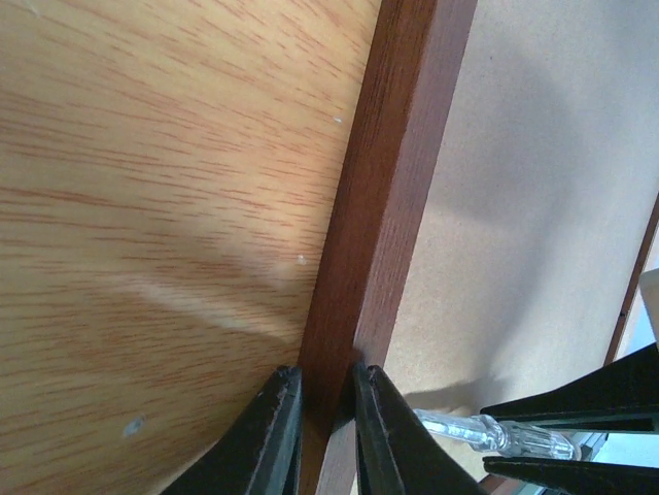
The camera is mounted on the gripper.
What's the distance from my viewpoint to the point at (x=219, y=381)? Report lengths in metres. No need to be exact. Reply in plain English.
Along the camera's viewing axis, the point at (x=219, y=381) is 0.09 m out.
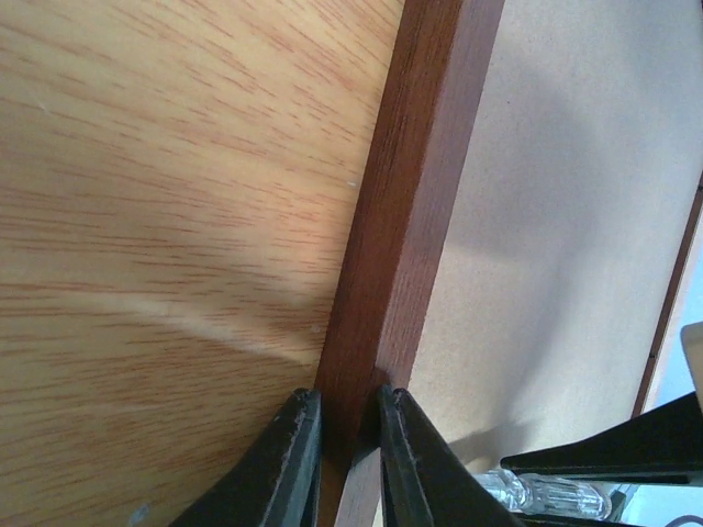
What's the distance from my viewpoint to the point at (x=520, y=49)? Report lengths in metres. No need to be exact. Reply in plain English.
Along the camera's viewing axis, the point at (x=520, y=49) is 0.12 m out.
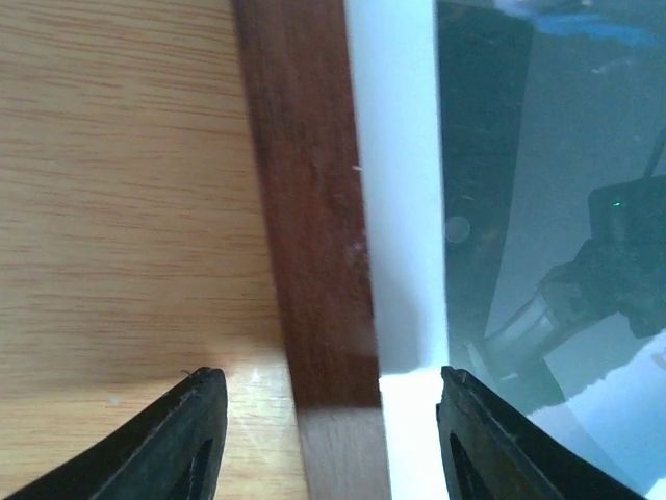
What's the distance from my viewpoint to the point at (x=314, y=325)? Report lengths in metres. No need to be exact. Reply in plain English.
Along the camera's viewing axis, the point at (x=314, y=325) is 0.09 m out.
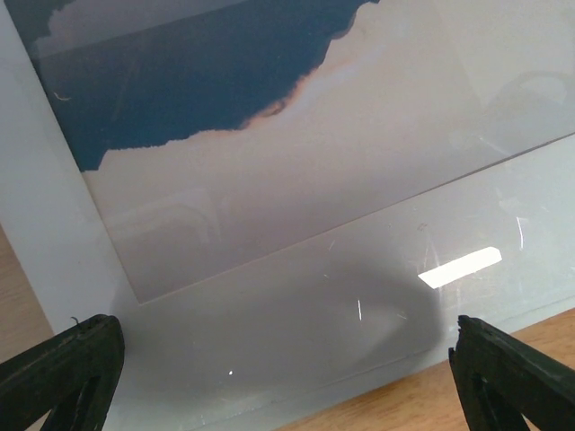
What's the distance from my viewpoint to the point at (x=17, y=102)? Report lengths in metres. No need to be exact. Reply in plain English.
Along the camera's viewing axis, the point at (x=17, y=102) is 0.09 m out.
